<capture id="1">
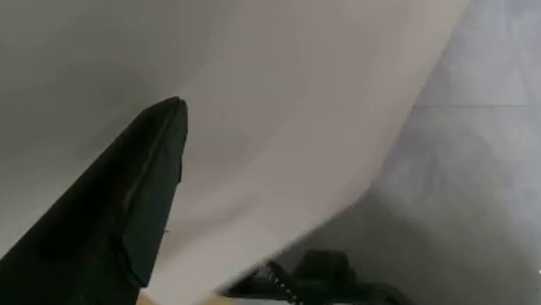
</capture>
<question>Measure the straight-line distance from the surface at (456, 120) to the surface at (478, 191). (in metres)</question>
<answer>0.105</answer>
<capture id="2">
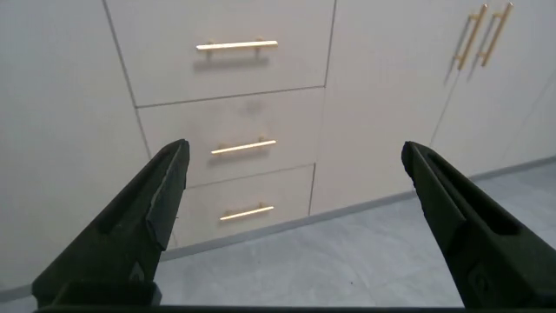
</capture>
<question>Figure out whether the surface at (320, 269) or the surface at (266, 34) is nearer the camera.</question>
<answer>surface at (266, 34)</answer>
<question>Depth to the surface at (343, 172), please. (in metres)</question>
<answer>0.806</answer>
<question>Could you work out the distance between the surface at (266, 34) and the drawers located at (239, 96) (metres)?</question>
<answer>0.129</answer>
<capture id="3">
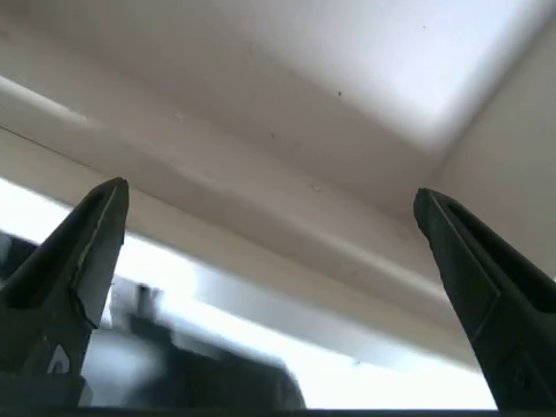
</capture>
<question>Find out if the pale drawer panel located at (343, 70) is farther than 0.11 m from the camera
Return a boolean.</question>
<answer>True</answer>
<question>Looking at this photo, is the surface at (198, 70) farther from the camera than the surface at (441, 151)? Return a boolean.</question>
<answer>False</answer>
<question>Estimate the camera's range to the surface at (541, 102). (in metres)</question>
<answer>0.258</answer>
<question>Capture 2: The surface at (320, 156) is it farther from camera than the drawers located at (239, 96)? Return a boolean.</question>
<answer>True</answer>
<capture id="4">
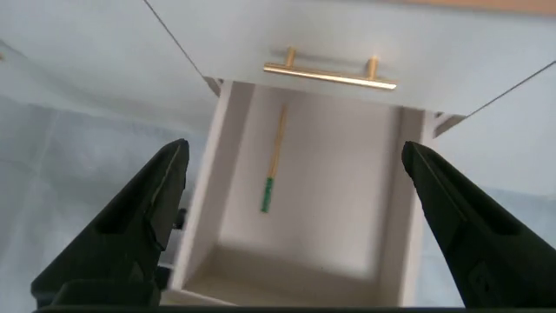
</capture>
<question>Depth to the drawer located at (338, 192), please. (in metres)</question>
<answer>0.585</answer>
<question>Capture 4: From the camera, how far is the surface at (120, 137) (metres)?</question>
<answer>1.050</answer>
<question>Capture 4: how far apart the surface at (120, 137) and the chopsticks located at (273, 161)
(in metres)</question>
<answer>0.736</answer>
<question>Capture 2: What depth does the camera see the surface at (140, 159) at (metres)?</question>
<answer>0.588</answer>
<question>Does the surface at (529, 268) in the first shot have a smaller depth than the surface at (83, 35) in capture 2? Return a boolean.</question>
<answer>False</answer>
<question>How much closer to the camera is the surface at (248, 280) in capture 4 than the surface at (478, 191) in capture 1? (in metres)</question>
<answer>0.092</answer>
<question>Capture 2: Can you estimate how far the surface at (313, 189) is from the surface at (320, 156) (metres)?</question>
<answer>0.116</answer>
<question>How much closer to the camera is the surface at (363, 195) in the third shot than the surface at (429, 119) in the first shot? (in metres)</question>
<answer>0.350</answer>
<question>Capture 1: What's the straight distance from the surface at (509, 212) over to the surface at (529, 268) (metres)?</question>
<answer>0.081</answer>
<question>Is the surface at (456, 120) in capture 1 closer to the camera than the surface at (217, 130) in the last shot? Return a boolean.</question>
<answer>False</answer>
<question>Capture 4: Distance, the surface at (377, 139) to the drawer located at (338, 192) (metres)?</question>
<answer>0.134</answer>
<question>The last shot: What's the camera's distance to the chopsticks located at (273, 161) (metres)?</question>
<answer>0.599</answer>
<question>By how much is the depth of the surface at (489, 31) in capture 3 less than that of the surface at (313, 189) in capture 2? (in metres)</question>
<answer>0.522</answer>
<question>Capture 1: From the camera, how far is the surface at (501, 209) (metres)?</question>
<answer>0.638</answer>
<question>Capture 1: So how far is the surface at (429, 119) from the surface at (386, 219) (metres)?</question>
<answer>0.162</answer>
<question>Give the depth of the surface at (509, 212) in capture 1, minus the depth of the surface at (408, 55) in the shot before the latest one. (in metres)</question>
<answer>0.347</answer>
